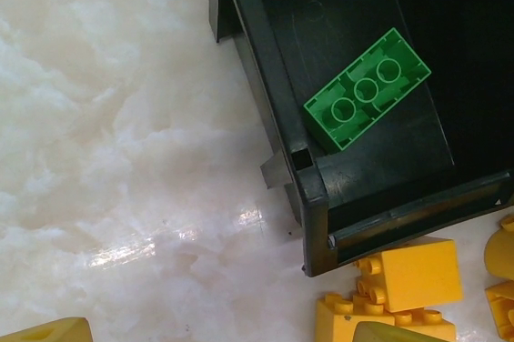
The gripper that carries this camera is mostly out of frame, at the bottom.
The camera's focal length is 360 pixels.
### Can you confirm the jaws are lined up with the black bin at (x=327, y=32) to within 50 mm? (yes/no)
No.

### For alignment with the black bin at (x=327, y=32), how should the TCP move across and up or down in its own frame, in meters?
right by 0.061 / up by 0.073

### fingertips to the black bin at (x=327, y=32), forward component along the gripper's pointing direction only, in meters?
0.164

